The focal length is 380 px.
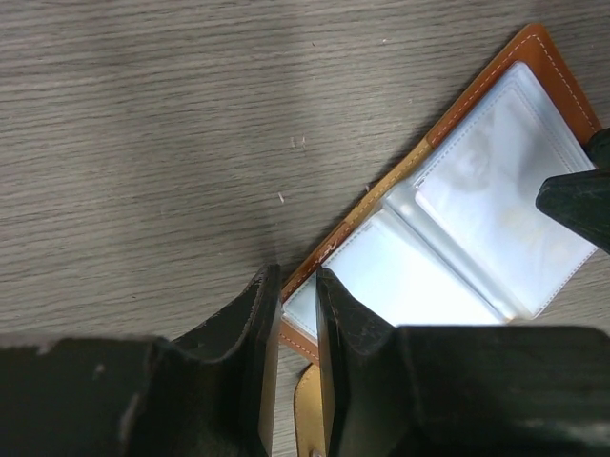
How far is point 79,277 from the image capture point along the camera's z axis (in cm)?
14.1

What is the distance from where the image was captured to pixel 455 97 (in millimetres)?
142

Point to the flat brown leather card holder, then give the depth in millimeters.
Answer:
(548,60), 141 millimeters

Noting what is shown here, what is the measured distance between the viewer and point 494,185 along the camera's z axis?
15.0 cm

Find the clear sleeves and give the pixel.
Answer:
[495,208]

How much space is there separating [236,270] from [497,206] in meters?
0.110

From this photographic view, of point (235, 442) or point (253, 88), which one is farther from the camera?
point (253, 88)

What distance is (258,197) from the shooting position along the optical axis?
0.468 ft

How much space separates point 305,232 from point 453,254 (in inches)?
2.49

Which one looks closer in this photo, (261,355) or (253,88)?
(261,355)

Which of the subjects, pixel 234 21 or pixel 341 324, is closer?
pixel 341 324

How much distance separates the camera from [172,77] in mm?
123

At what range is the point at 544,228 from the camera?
6.38 inches

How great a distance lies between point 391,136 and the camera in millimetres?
143

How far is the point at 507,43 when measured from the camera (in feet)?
0.456

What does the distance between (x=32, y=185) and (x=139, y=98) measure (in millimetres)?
48

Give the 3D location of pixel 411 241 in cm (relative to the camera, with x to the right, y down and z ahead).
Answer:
(4.3, 0.4, 15.3)

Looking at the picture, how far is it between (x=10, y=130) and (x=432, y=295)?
16.9cm

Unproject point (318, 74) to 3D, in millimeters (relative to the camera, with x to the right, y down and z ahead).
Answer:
(5, -55, 131)
